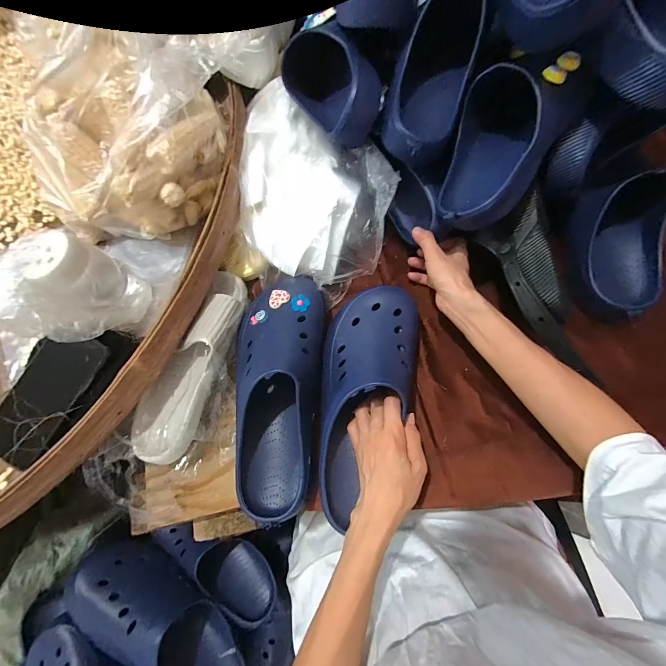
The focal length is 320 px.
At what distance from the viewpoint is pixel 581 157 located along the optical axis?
1.303 feet

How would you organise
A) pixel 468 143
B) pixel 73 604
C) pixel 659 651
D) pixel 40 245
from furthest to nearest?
pixel 73 604
pixel 468 143
pixel 40 245
pixel 659 651

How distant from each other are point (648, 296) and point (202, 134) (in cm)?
62.6

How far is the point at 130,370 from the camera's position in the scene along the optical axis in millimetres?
355

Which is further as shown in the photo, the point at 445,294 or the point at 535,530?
the point at 535,530

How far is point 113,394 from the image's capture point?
353 mm

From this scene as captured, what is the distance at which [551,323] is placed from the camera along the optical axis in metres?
0.383

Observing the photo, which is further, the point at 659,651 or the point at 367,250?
the point at 367,250

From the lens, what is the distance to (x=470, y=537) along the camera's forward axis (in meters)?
0.439

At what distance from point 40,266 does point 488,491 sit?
0.571 m

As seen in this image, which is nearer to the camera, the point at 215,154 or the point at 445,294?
the point at 445,294

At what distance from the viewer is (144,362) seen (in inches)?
14.45

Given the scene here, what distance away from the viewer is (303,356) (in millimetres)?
390

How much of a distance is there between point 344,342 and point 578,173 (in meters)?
0.365

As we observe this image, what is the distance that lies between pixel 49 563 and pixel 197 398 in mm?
687

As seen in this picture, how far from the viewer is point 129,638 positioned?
43.0 cm

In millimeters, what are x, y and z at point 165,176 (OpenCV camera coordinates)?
(-206, -192, 395)

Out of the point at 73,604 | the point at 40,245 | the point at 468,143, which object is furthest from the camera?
the point at 73,604

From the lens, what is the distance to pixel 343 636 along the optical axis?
29.9 centimetres

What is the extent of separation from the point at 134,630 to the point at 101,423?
0.308 m

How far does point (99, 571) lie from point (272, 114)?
71.5 centimetres

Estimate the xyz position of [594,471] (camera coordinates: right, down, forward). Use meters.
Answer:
(0.255, 0.136, 0.315)

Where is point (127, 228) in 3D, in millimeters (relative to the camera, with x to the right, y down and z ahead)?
(-298, -152, 467)
